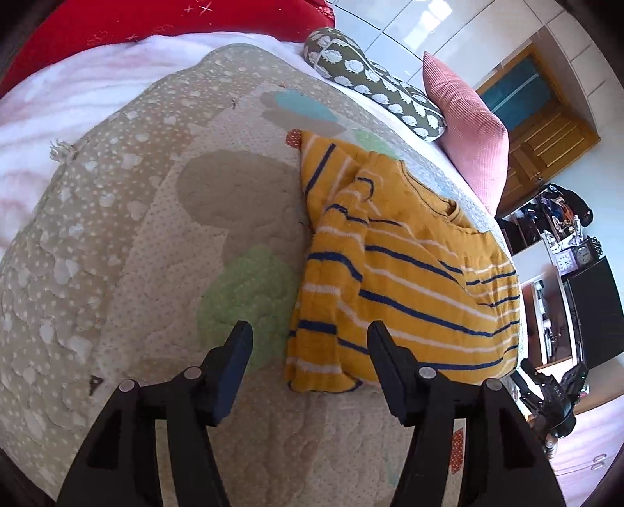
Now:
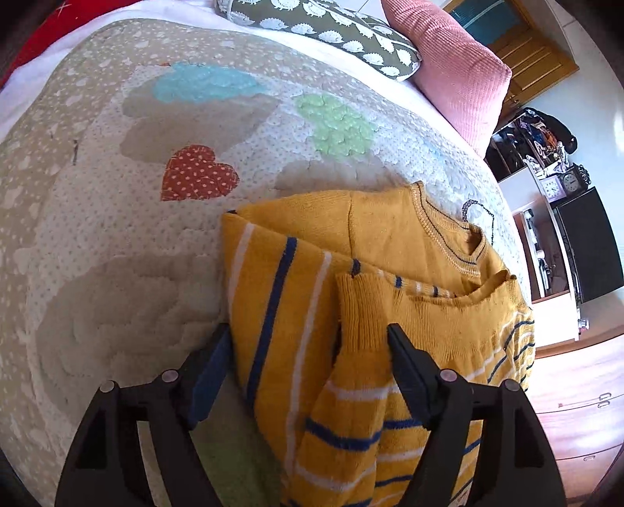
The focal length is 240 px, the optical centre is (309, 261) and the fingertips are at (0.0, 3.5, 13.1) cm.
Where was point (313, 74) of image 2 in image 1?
[365, 120]
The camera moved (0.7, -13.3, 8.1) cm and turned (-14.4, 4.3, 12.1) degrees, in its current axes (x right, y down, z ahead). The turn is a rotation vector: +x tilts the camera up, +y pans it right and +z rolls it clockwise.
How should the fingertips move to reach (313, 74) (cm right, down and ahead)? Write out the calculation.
Same point in image 1: (365, 120)
Lens distortion: noticeable, but triangulation still works here
With the camera's turn undone = (365, 120) rotated by (14.4, -4.3, -12.1) degrees = (312, 16)
Disparity in y = 16 - 74 = -58 px
Pixels from centre = 16 - 261 = -245 px
Depth = (focal length · move down - pixels from centre · move ahead) / disparity = (240 · (-13.3) - (-245) · 8.1) / (-58) = (-3192 - (-1984.5)) / (-58) = -1207.5 / (-58) = 20.8 cm
Right of the camera ≈ 0.4 cm
Down from the camera ≈ -20.9 cm
From the fingertips = (right, down, depth) - fingertips = (0.4, -20.9, 20.8) - (0.0, 3.5, 13.1) = (0.4, -24.4, 7.7) cm
If I closed now, would that point be between the fingertips? no
